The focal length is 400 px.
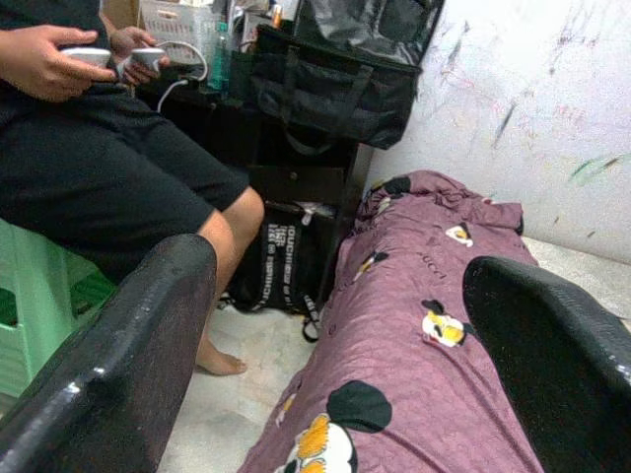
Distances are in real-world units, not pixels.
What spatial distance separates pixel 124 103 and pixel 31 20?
17.3 centimetres

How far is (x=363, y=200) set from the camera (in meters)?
1.445

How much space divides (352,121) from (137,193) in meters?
0.565

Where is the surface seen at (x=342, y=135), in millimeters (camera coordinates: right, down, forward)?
(60, -250, 1008)

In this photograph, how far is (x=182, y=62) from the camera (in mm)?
1229

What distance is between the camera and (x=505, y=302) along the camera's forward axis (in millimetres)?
84

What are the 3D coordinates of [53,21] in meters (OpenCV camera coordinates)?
(-0.401, -0.323, 0.604)

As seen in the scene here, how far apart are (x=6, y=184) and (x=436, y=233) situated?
0.927 meters

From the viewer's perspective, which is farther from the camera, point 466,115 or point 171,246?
point 466,115

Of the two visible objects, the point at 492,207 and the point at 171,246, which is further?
the point at 492,207

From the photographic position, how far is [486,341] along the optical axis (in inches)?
3.70

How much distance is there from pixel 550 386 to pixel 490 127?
137.6 centimetres

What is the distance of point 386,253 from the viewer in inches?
38.76

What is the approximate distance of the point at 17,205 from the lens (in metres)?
0.585

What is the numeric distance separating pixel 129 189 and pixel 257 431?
2.072ft

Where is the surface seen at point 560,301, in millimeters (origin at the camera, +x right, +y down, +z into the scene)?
(42, 12, 69)

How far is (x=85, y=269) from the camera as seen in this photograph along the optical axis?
2.535ft

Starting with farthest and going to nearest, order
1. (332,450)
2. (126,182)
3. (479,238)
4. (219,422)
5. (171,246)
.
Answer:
(479,238) → (219,422) → (126,182) → (332,450) → (171,246)

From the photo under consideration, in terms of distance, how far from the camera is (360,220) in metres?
1.404

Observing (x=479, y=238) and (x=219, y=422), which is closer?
(x=219, y=422)

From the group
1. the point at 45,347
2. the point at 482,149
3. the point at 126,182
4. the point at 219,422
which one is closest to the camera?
the point at 126,182

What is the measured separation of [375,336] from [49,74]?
62.6cm

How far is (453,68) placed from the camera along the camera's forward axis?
125.8 cm
